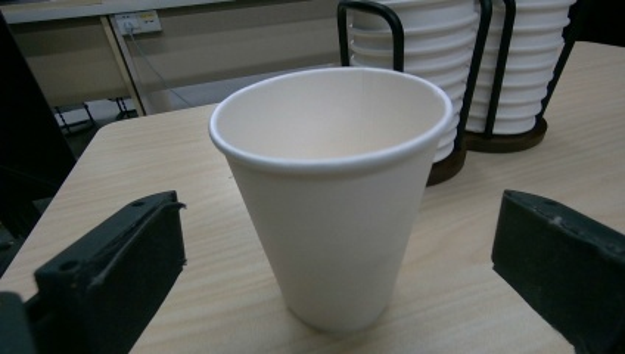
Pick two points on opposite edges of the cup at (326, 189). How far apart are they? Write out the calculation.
Physical size ≈ 7.3 cm
Edges: (224, 155), (414, 219)
Size in pixels = √((414 - 224)² + (219 - 155)²) = 200 px
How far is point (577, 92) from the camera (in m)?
0.40
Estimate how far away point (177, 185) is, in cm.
27.3
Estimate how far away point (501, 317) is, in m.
0.16
